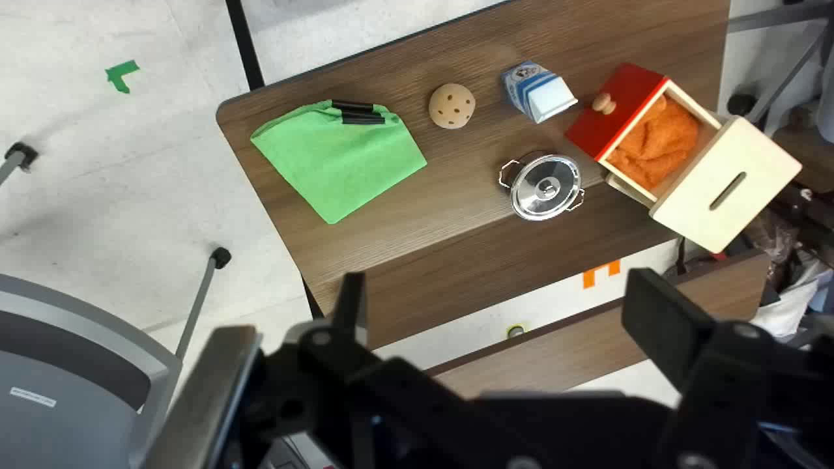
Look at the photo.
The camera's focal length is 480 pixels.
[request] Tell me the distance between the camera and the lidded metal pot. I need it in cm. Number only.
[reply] 62.6
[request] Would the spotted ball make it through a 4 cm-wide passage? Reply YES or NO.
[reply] NO.
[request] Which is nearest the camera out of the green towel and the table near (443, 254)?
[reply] green towel
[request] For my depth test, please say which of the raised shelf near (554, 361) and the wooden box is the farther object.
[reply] raised shelf
